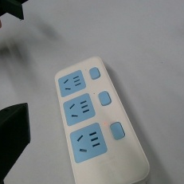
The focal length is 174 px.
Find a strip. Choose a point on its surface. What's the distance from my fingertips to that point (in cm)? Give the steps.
Where the fingertips would meet: pixel (108, 105), depth ≈ 11.2 cm
Strip: pixel (99, 121), depth ≈ 18.7 cm
Forward = object depth - fingertip depth = 18.7 - 11.2 = 7.5 cm
Right of the fingertips ≈ -0.4 cm
Down from the fingertips ≈ 2.2 cm
Total distance = √(forward² + right² + down²) = √(7.5² + (-0.4)² + 2.2²) = 7.8 cm
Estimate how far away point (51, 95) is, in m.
0.267
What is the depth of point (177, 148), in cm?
17.8
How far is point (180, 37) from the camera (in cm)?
25.5
